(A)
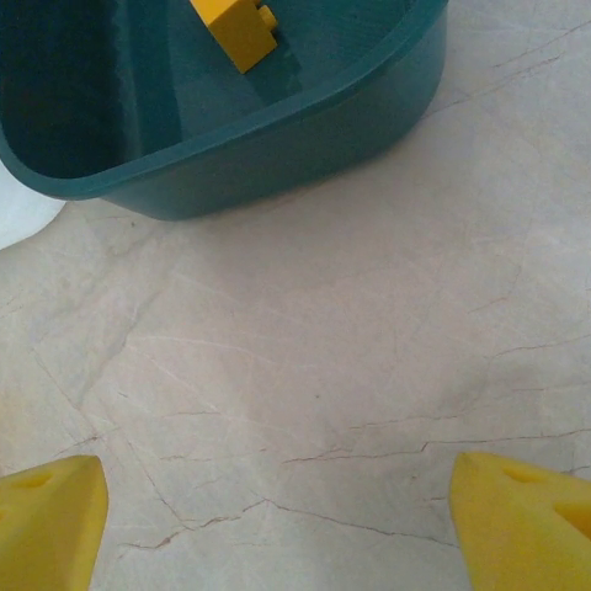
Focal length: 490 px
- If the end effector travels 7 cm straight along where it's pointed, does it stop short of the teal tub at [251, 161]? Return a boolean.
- true
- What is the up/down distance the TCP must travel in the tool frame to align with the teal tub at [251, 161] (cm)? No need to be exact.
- 4 cm up.
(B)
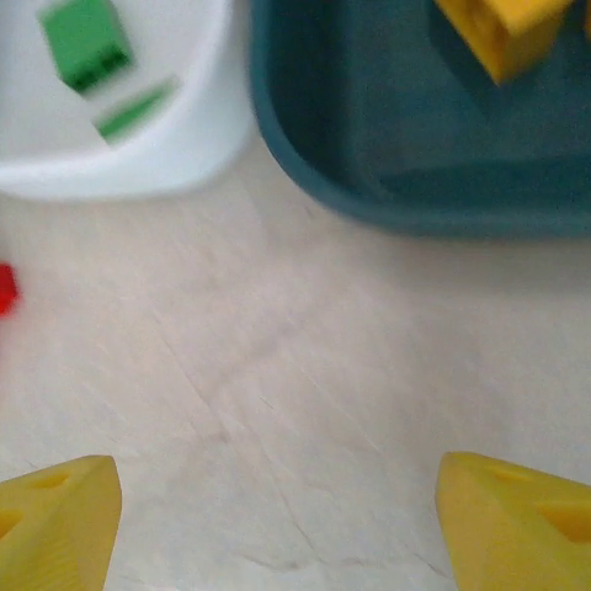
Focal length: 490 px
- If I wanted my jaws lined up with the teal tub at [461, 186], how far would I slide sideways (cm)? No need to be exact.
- Approximately 7 cm to the right.
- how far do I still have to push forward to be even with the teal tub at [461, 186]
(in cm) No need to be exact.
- About 11 cm.
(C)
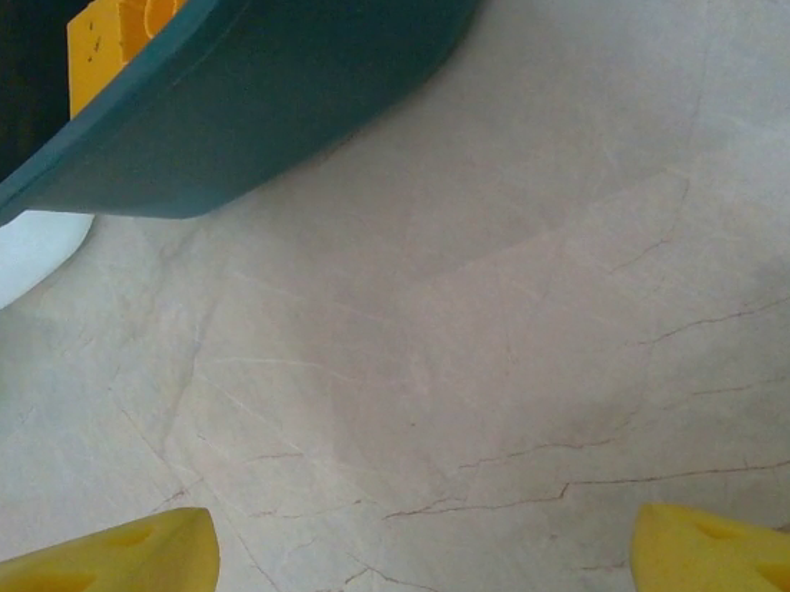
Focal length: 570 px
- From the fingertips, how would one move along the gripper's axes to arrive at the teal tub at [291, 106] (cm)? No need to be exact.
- The teal tub at [291, 106] is 3 cm to the left, 6 cm up and 6 cm forward.
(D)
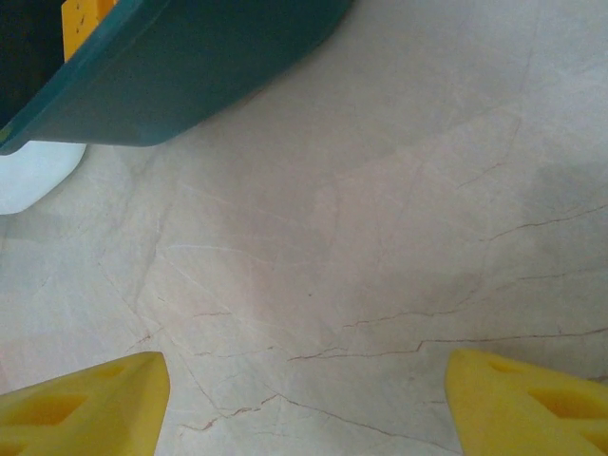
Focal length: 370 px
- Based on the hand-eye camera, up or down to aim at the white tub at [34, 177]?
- Up.
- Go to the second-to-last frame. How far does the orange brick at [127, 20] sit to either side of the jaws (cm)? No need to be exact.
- Roughly 8 cm to the left.
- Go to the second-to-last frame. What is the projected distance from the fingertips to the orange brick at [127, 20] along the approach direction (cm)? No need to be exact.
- I'd say 10 cm.
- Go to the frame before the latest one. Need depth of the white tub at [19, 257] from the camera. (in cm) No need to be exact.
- Its depth is about 20 cm.
